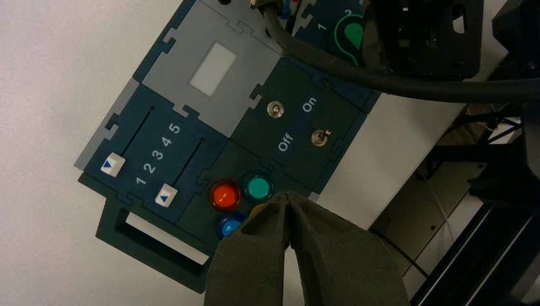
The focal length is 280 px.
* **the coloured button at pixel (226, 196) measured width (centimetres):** 3.1
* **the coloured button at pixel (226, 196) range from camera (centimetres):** 26.5
